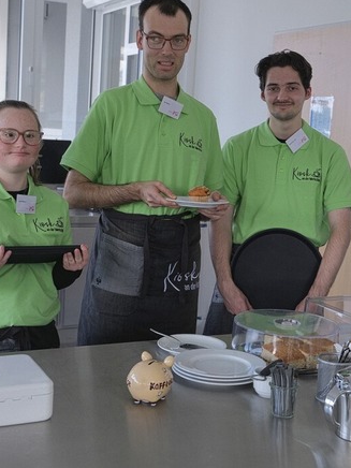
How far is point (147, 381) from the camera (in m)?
1.488
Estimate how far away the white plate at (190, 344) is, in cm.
190.9
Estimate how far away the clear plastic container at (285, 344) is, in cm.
178.8
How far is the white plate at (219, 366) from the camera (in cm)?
173.5
